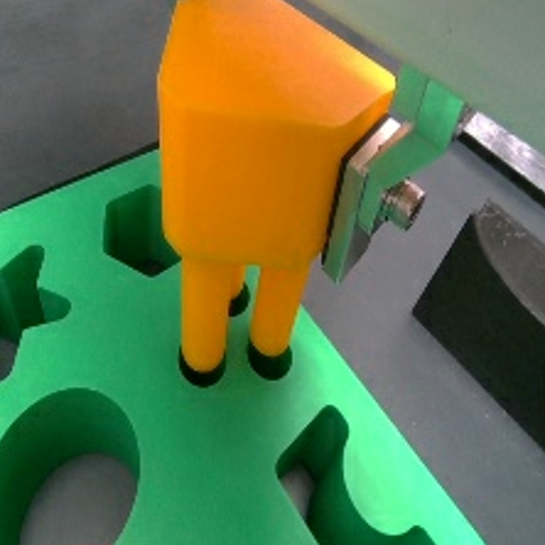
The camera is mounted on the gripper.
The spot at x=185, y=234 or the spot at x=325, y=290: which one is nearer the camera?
spot at x=185, y=234
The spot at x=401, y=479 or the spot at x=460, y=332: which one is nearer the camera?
spot at x=401, y=479
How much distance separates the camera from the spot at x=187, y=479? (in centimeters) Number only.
14.6
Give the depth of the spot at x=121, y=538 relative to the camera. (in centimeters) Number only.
13.1
